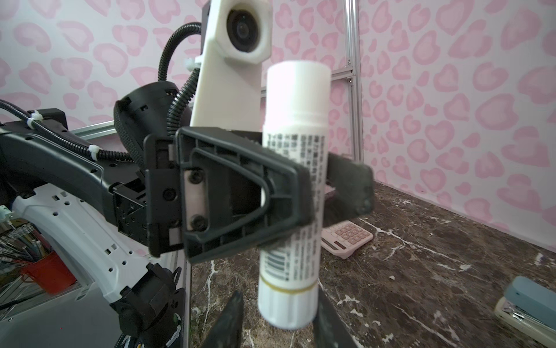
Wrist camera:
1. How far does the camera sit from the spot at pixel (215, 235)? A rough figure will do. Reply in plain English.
Depth: 8 cm.
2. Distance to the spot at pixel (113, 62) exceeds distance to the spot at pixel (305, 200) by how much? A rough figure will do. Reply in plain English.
I'd say 45 cm.
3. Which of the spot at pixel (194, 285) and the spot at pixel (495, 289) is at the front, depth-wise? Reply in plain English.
Should be the spot at pixel (495, 289).
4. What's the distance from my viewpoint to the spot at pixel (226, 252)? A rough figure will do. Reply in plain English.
8 cm from the camera.
